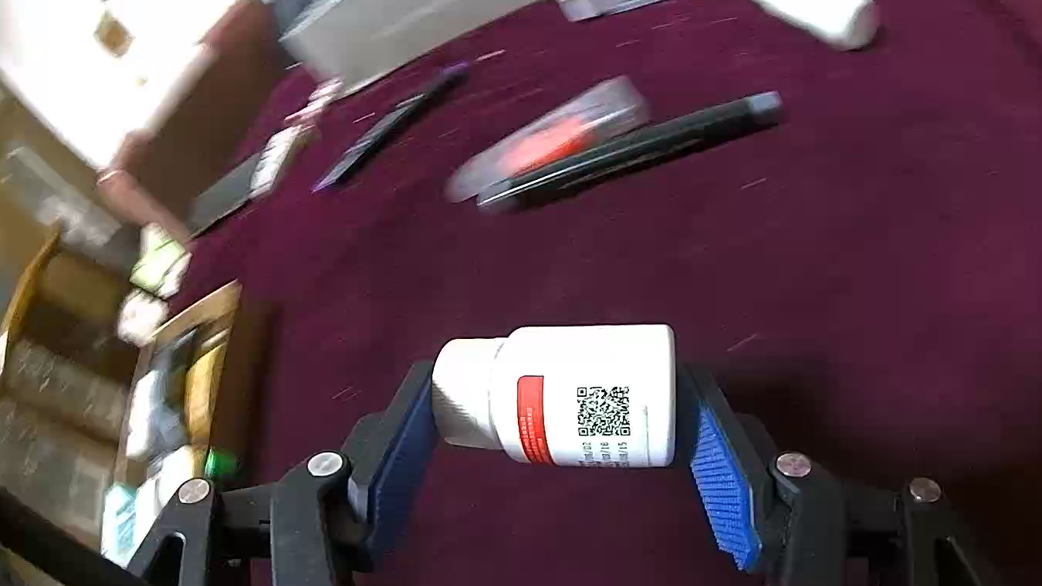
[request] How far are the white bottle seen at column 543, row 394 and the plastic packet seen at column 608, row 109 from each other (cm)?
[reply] 18 centimetres
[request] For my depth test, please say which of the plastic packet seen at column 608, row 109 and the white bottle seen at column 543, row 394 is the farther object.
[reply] The plastic packet
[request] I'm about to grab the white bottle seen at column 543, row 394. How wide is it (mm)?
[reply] 31 millimetres
